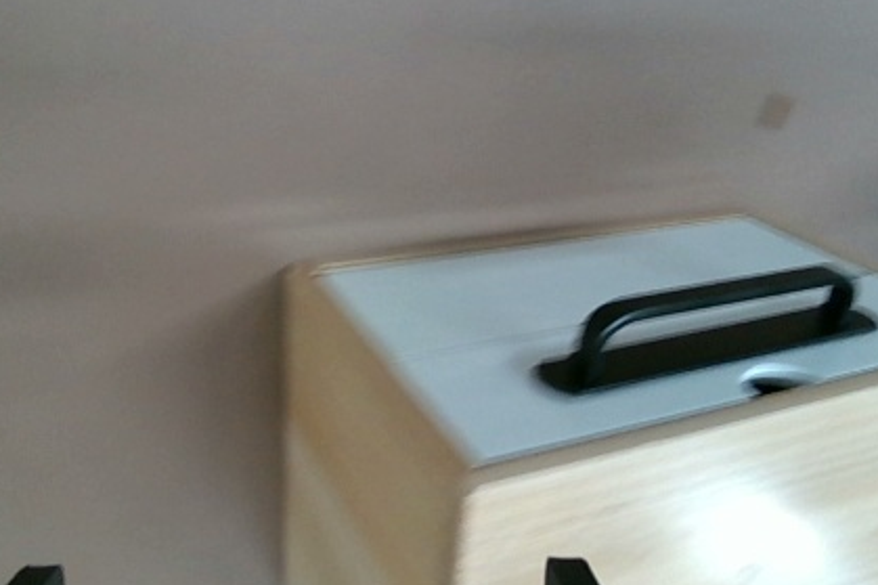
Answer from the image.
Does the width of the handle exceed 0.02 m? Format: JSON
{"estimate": true}
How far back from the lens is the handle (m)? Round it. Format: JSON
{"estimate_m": 0.38}
